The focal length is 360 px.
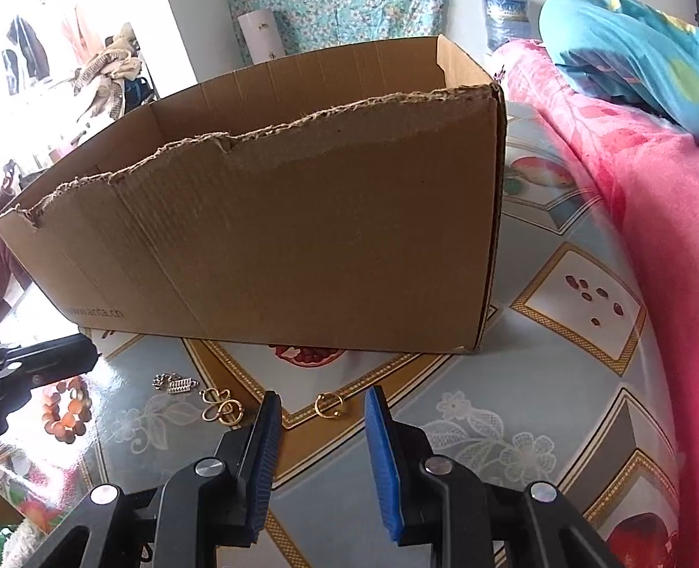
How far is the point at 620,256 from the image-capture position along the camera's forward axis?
0.603ft

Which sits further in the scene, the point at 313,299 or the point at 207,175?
the point at 313,299

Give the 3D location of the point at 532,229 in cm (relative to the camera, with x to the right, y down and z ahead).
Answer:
(11.7, -3.6, 20.4)

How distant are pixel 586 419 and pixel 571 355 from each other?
0.033 meters

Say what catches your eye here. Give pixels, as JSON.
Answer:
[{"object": "brown-orange bead bracelet", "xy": [67, 409]}, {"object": "small gold ring", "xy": [327, 407]}]

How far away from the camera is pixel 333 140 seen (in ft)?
0.312

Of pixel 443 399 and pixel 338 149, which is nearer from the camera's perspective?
pixel 338 149

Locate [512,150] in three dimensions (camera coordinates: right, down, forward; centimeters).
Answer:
(15.3, -12.6, 29.1)

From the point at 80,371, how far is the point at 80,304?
78 millimetres

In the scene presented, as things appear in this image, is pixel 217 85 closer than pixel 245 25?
Yes

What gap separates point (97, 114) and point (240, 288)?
2.157m

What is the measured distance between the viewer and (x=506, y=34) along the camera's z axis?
54.20 inches

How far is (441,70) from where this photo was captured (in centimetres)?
24.7

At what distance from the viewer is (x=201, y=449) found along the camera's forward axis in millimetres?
140

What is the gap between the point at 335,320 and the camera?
0.506 feet

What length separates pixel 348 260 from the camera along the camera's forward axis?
127 mm

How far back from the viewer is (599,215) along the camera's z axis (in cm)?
21.4

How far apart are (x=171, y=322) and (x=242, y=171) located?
0.117 m
